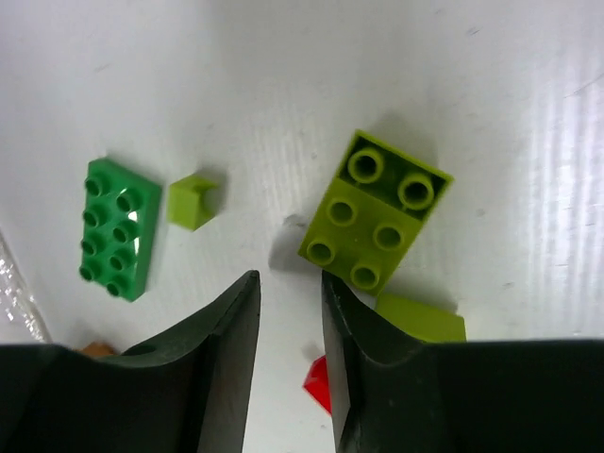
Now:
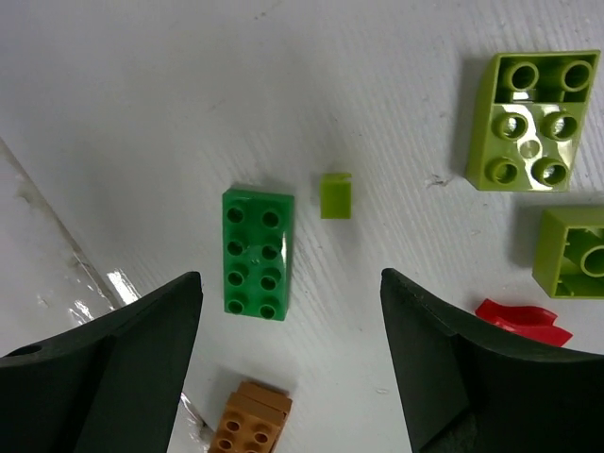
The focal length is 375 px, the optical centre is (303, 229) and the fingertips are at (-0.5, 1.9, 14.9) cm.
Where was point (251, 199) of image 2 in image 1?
[111, 178]
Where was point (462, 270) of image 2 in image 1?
[307, 320]
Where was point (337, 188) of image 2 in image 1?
[185, 197]
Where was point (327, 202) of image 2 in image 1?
[174, 208]
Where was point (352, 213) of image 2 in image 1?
[207, 226]
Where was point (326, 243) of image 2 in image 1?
[183, 243]
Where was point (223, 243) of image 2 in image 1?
[84, 209]
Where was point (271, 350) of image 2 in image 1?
[126, 323]
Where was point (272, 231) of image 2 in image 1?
[125, 216]
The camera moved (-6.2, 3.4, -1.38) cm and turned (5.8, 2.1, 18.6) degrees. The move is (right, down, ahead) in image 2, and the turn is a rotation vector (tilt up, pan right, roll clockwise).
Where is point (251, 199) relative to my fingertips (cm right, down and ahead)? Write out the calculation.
Same point in image 1: (111, 178)
Lens distortion: small
Without the rotation = (111, 178) rotated by (-5.8, -2.1, -18.6) degrees = (93, 282)
Shift in x = 93 - 251 = -158 px
Pixels from centre = 93 - 303 = -210 px
Depth = (focal length × move right - pixels from centre × move ahead) / shift = (375 × (-6.2) - (-210) × (-1.38)) / (-158) = (-2325 - 289.8) / (-158) = -2614.8 / (-158) = 16.5 cm
Right of the camera = (x - centre x) × depth / focal length = (251 - 303) × 16.5 / 375 = -2.3 cm
Down from the camera = (y - centre y) × depth / focal length = (199 - 229) × 16.5 / 375 = -1.3 cm
From the fingertips = (right, down, depth) - fingertips = (-2.3, -1.3, 16.5) - (-0.5, 1.9, 14.9) = (-1.8, -3.2, 1.6) cm
Between the fingers? no
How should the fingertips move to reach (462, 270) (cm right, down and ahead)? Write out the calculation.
Same point in image 1: (307, 320)
Lens distortion: small
Without the rotation = (307, 320) rotated by (-5.8, -2.1, -18.6) degrees = (329, 357)
Shift in x = 329 - 462 = -133 px
Pixels from centre = 329 - 303 = 26 px
Depth = (focal length × move right - pixels from centre × move ahead) / shift = (375 × (-6.2) - 26 × (-1.38)) / (-133) = (-2325 - (-35.88)) / (-133) = -2289.12 / (-133) = 17.2 cm
Right of the camera = (x - centre x) × depth / focal length = (462 - 303) × 17.2 / 375 = 7.3 cm
Down from the camera = (y - centre y) × depth / focal length = (270 - 229) × 17.2 / 375 = 1.9 cm
From the fingertips = (right, down, depth) - fingertips = (7.3, 1.9, 17.2) - (-0.5, 1.9, 14.9) = (7.8, 0.0, 2.3) cm
Between the fingers? no
